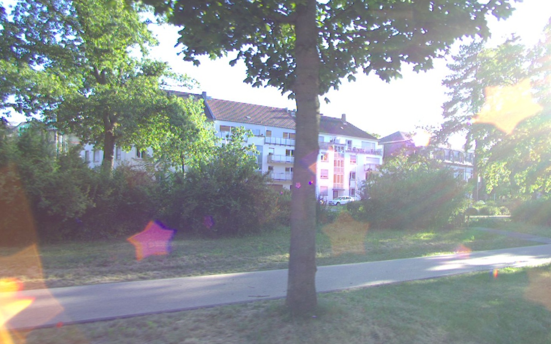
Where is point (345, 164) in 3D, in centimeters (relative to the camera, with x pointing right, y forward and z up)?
(1231, 7028, 121)

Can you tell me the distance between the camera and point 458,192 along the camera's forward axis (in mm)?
14972

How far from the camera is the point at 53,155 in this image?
28.3ft

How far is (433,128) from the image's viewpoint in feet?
208

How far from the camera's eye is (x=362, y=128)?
7658cm

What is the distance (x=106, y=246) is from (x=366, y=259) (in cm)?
529

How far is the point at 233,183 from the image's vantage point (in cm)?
1093

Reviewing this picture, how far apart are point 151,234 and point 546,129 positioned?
2443 cm

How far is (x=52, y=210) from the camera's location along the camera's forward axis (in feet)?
28.2

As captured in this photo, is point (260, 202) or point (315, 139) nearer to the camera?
point (315, 139)

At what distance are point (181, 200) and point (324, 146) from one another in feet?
191

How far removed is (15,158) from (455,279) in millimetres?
8222

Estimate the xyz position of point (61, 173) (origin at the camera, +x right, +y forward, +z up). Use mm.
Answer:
(-4338, 7865, -30)

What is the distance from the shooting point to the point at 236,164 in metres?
11.0

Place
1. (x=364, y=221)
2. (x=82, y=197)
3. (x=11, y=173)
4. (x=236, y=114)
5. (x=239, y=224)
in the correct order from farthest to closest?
(x=236, y=114)
(x=364, y=221)
(x=239, y=224)
(x=82, y=197)
(x=11, y=173)

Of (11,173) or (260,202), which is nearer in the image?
(11,173)

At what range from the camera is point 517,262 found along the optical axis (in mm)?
8323

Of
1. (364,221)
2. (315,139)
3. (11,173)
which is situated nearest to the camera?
(315,139)

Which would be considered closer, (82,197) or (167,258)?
(167,258)

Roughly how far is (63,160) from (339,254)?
6.50 m

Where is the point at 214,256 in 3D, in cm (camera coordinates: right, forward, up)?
(-124, 780, -164)

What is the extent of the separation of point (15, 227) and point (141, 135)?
28.8 m

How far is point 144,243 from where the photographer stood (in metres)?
8.19
